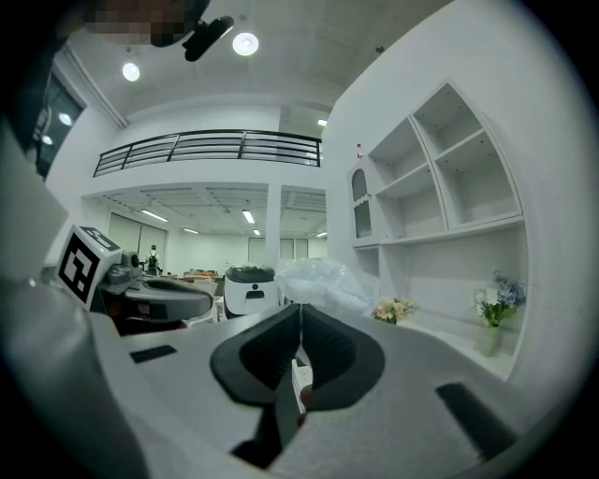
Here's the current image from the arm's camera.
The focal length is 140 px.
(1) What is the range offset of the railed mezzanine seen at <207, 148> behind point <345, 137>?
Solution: approximately 0.62 meters
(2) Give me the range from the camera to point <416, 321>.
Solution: approximately 0.65 meters
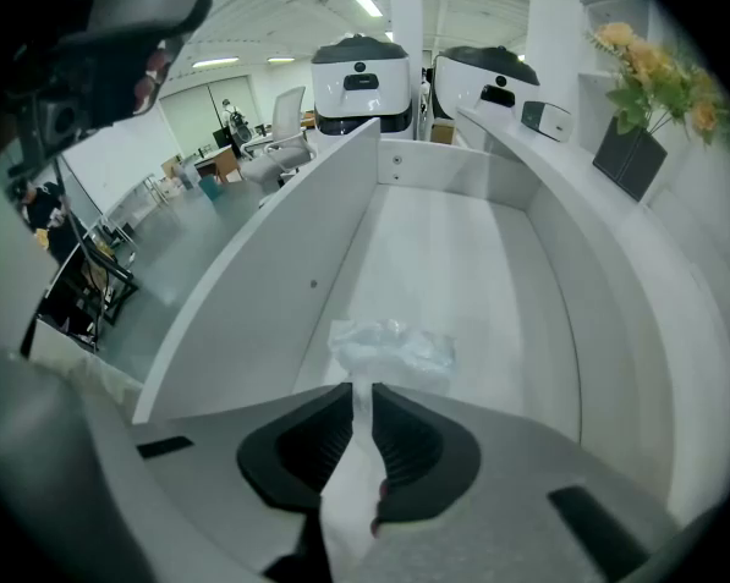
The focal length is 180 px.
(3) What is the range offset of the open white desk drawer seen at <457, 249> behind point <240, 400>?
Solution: approximately 0.13 meters
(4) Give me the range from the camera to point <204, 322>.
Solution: approximately 0.06 meters
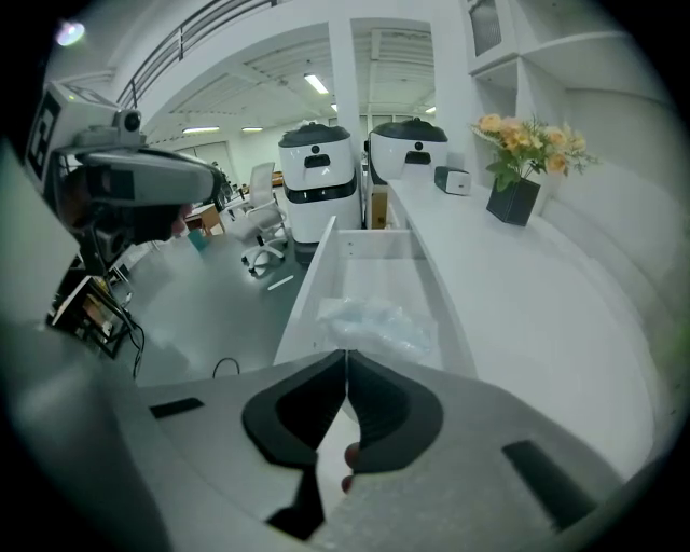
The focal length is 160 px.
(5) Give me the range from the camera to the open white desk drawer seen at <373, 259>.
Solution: approximately 0.44 meters
